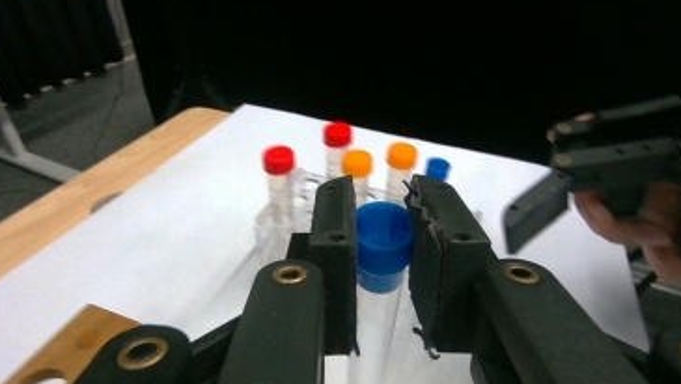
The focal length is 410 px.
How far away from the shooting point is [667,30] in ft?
2.362

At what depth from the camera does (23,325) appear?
29.7 cm

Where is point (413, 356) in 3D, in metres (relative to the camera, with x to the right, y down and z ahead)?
(0.052, 0.119, 0.288)

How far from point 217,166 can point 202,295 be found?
19.2 centimetres

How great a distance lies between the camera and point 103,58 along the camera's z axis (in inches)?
88.34

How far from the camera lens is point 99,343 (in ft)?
0.639

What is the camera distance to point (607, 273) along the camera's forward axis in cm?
36.1

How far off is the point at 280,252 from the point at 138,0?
4.159 ft

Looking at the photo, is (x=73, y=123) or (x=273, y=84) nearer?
(x=273, y=84)

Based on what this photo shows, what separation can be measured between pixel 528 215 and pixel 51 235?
17.05 inches

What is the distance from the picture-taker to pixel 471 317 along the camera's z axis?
75 mm

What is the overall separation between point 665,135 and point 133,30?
1460mm

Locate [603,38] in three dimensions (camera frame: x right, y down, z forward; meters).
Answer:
(0.505, -0.295, 0.772)

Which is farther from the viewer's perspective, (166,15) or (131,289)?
(166,15)

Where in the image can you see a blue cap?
(381,245)

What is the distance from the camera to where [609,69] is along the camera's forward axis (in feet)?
2.607

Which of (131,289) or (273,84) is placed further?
(273,84)

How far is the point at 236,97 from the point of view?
1.433 m
